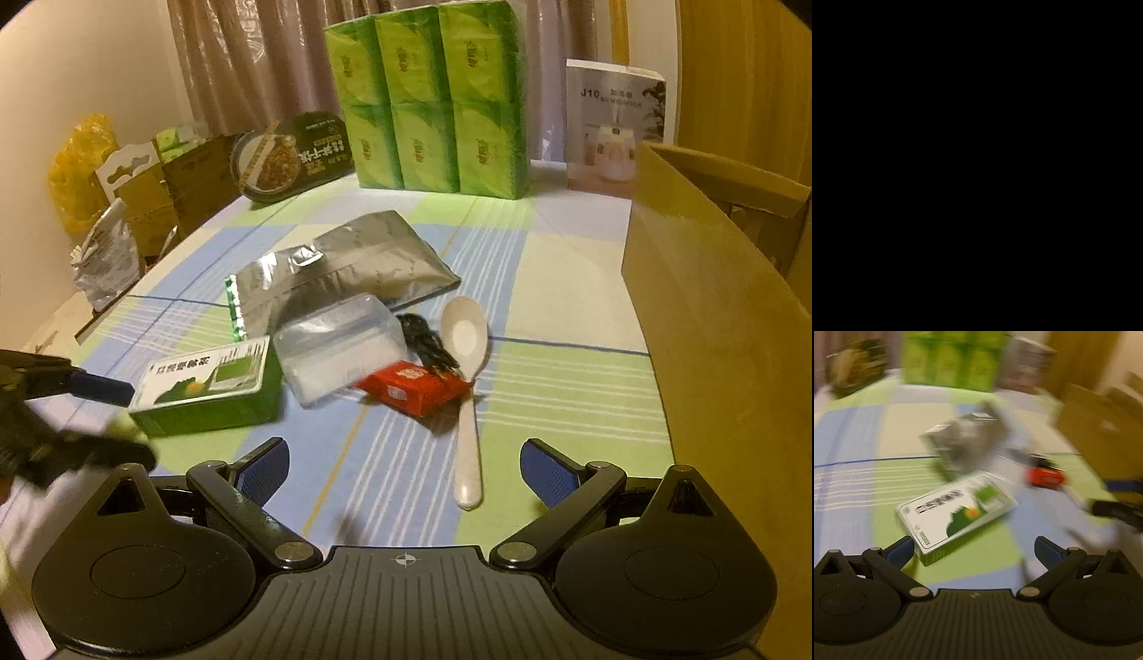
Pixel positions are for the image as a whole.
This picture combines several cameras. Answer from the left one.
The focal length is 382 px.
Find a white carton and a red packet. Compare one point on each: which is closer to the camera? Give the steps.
White carton: at (614, 124), depth ≈ 35.9 cm
Red packet: at (413, 389), depth ≈ 21.2 cm
Depths: 21.2 < 35.9
Closer: red packet
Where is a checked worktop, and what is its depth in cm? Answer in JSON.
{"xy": [558, 275], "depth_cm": 31.3}
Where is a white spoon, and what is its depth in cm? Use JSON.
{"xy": [464, 334], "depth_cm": 26.2}
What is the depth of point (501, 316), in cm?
28.3
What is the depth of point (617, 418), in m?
0.202
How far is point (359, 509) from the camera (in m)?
0.187
